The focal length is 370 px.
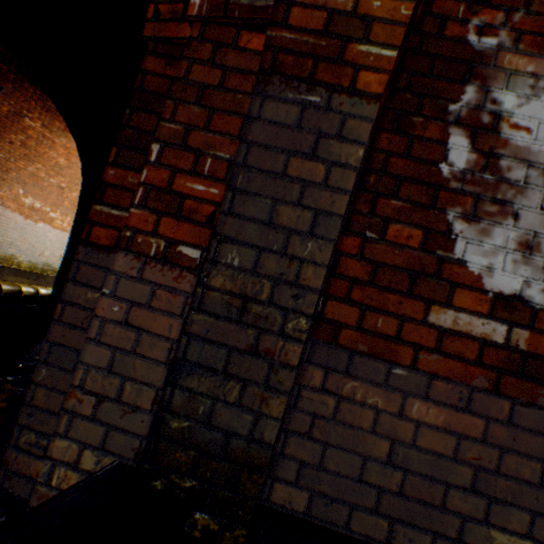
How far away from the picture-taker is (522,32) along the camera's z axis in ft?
4.91

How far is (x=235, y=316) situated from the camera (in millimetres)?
1325

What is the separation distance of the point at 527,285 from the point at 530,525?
87 cm

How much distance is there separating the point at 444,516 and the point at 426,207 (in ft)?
3.87

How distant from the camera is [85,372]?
1.49m

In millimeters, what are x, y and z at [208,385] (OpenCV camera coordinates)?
(-218, 404, 1304)

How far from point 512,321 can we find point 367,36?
1194 millimetres

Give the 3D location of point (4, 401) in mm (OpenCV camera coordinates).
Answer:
(-2681, 1327, 3929)

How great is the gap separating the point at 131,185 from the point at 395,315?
1.30 metres

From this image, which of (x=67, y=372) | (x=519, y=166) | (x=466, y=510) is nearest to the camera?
(x=466, y=510)

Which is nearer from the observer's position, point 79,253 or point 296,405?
point 296,405

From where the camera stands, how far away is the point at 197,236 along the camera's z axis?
1497 millimetres

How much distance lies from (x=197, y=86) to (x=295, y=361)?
46.9 inches

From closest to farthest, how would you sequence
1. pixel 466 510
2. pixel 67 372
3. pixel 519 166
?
1. pixel 466 510
2. pixel 519 166
3. pixel 67 372

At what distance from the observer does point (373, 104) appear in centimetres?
134

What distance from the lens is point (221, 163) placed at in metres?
1.53

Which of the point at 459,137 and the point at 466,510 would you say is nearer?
the point at 466,510

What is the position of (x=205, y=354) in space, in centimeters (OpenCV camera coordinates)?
(-23, 30, 132)

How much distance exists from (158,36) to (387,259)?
1483 mm

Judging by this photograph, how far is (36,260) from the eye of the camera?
12.9 metres

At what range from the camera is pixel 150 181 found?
61.9 inches

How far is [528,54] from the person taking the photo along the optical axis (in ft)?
4.85

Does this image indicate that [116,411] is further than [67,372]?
No
